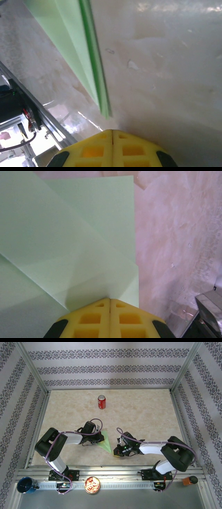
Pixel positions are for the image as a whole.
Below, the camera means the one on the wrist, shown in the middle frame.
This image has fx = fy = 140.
Question: How far away is the paper located at column 69, row 240 from the hand's fingertips?
Answer: approx. 5.5 centimetres

